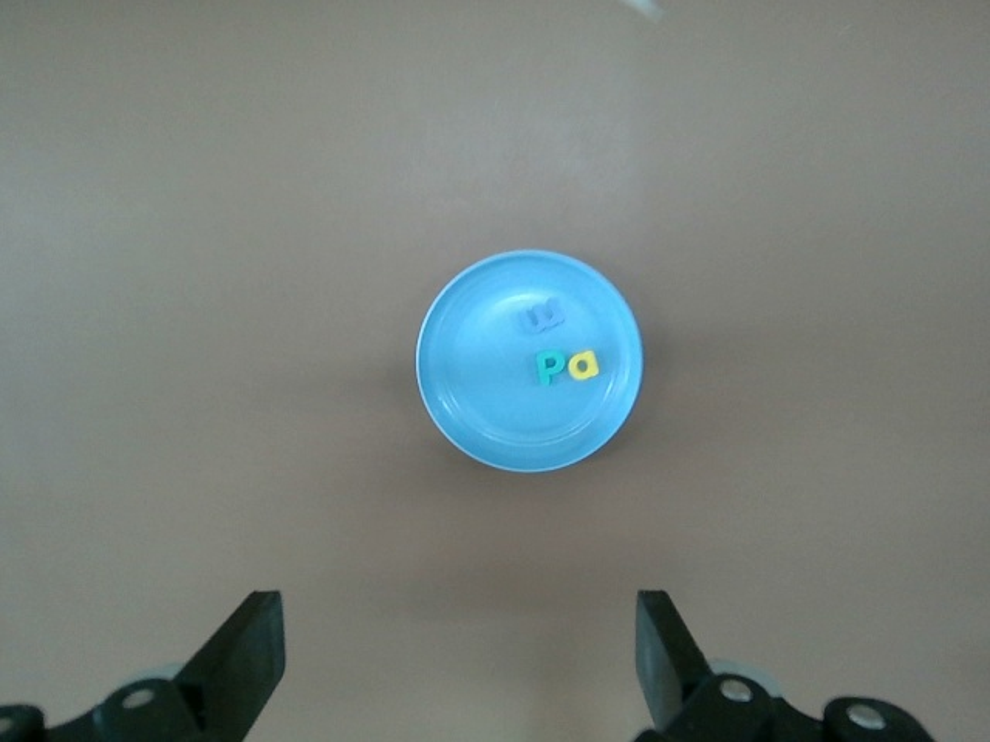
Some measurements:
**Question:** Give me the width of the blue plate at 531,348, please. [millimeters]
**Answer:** Approximately 197 millimeters

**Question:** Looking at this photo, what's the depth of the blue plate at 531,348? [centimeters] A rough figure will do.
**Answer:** Approximately 54 centimeters

